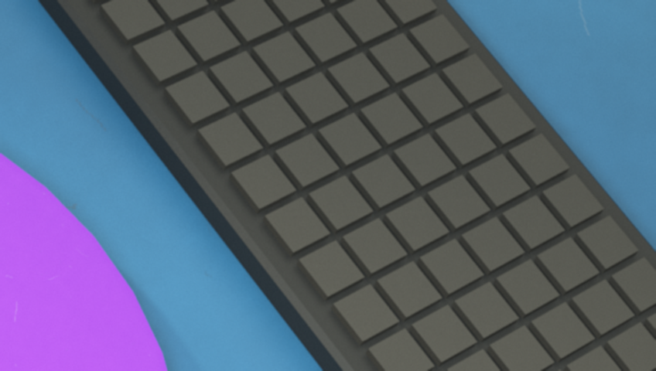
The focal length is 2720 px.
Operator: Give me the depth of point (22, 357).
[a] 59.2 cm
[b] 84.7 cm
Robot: b
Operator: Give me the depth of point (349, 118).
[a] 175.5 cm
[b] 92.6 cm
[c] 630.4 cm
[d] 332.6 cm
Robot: b
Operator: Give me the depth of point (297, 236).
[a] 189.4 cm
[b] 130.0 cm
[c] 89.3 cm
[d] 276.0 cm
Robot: c
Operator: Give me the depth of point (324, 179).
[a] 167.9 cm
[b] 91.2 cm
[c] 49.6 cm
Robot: b
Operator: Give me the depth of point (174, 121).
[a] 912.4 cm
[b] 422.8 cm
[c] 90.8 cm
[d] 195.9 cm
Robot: c
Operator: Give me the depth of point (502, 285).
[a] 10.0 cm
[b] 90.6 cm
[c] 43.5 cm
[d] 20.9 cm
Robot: b
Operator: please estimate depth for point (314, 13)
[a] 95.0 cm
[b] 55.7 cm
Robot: a
